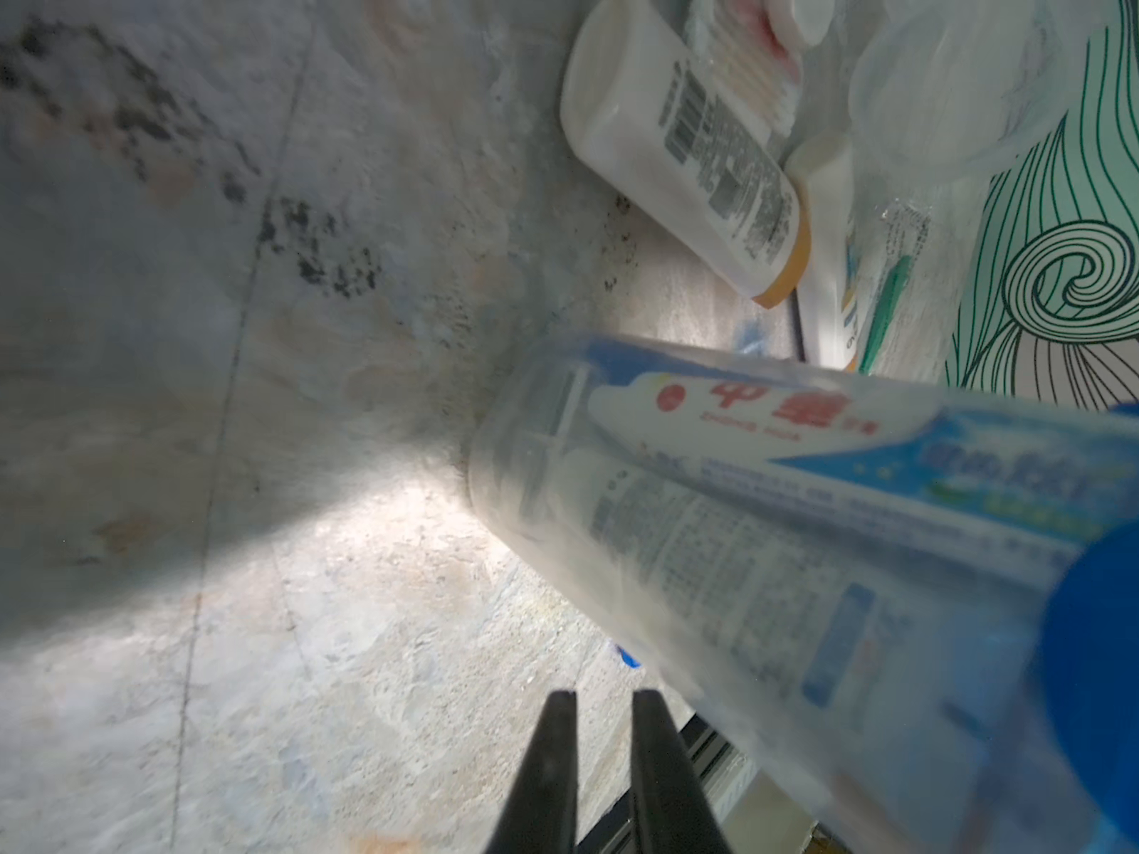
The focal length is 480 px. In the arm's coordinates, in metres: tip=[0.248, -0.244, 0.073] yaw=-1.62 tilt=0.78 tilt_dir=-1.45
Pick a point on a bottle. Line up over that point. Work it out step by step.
Bottle: pixel (653, 129)
Where the gripper would land: (448, 565)
Error right in the picture: about 0.054 m
Error up in the picture: about 0.107 m
Picture right, in the arm's axes = (cos(yaw), sin(yaw)) = (cos(-1.62), sin(-1.62)) = (-0.049, -0.999)
Picture up, in the arm's axes = (-sin(yaw), cos(yaw)) = (0.999, -0.049)
Move = error right * picture right + error up * picture up = 0.054 * (-0.049, -0.999) + 0.107 * (0.999, -0.049) = (0.104, -0.059) m
Goal = tip + move = (0.248, -0.244) + (0.104, -0.059) = (0.352, -0.303) m
Length of the move = sqrt(0.104^2 + (-0.059)^2) = 0.120 m
Already lined up (within 0.02 m)? 0.120 >= 0.02, so no
